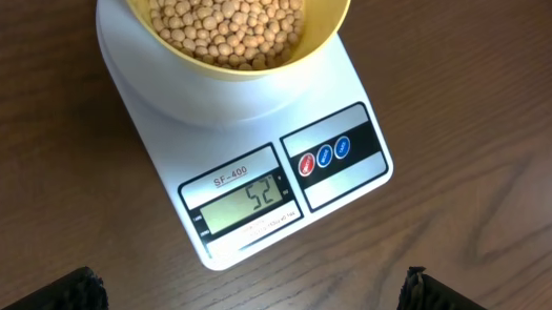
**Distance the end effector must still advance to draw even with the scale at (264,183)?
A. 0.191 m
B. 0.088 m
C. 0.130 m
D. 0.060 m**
C

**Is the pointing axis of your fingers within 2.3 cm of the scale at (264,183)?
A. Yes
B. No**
B

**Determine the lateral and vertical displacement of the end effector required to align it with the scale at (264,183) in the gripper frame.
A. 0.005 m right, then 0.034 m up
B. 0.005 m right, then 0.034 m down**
B

